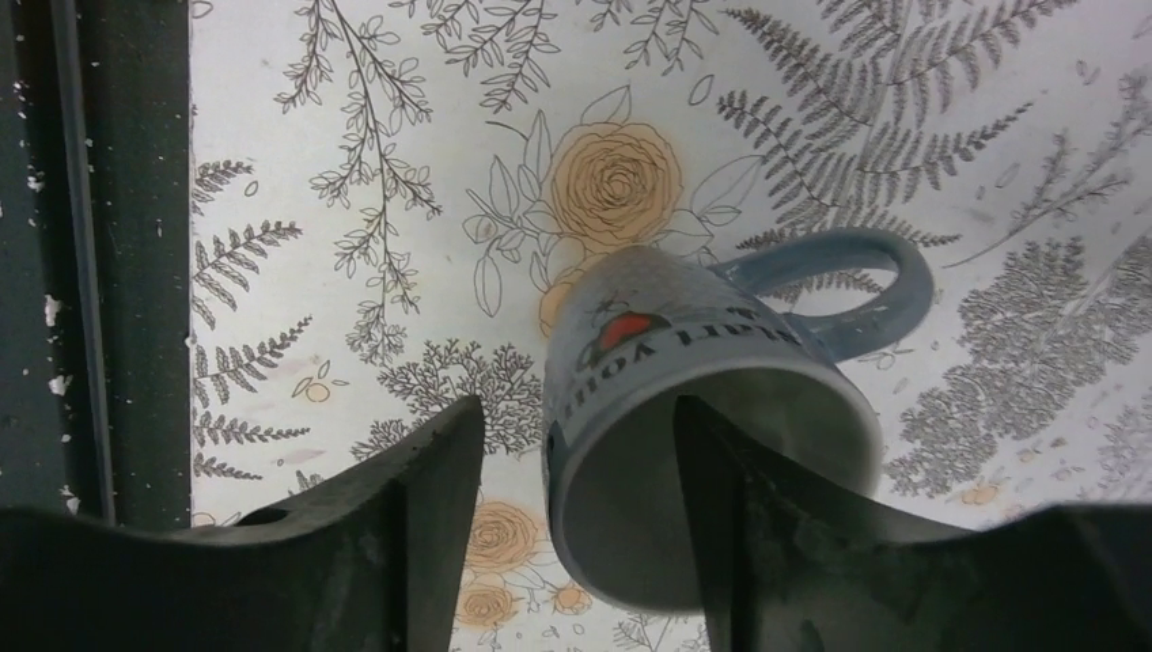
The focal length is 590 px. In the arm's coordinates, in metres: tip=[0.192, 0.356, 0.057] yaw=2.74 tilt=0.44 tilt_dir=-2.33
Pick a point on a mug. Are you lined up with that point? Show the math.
Mug: at (666, 332)
Going straight down, the gripper lands at: (578, 404)
Gap right in the image: about 0.013 m
Gap up in the image: about 0.033 m
Image right, in the arm's axes = (cos(yaw), sin(yaw)) = (cos(2.74), sin(2.74)) = (-0.920, 0.391)
Image up, in the arm's axes = (-sin(yaw), cos(yaw)) = (-0.391, -0.920)
Move = gap right * image right + gap up * image up = 0.013 * (-0.920, 0.391) + 0.033 * (-0.391, -0.920) = (-0.025, -0.025) m
Target = tip + move = (0.192, 0.356) + (-0.025, -0.025) = (0.167, 0.331) m
Distance to move = sqrt((-0.025)^2 + (-0.025)^2) = 0.035 m
Lined up (within 0.02 m)? 0.035 >= 0.02, so no
